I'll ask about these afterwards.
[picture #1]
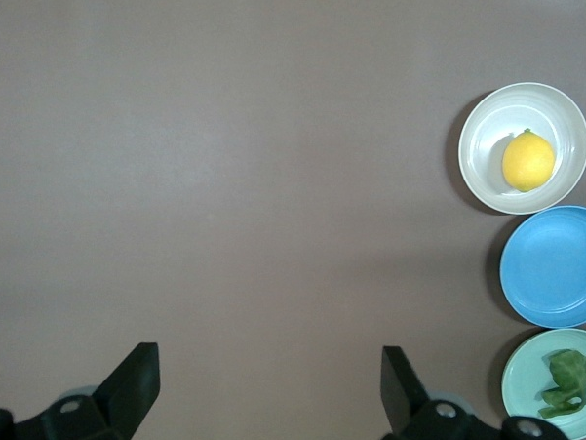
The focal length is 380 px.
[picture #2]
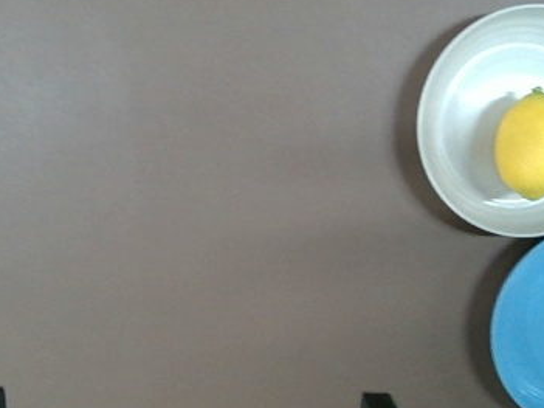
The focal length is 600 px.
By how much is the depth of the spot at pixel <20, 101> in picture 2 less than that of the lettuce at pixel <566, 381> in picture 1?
11.0 cm
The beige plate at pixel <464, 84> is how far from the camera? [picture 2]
53.5 cm
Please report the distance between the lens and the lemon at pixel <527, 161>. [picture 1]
53.4 cm
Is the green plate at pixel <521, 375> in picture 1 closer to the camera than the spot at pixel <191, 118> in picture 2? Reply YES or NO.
NO
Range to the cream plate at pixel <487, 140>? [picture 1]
58.6 cm
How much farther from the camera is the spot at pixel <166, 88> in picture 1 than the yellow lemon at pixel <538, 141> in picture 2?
9.6 cm
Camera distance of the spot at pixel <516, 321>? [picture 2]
56.9 cm
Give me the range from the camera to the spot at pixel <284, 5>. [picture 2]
51.2 cm
